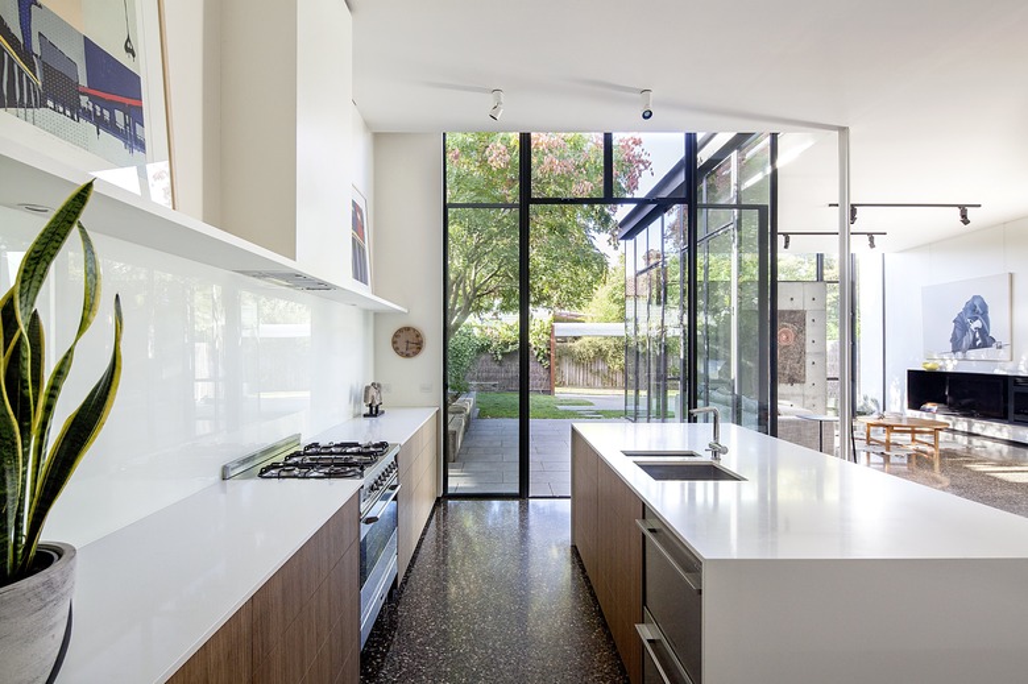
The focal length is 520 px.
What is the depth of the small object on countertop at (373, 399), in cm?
397.1
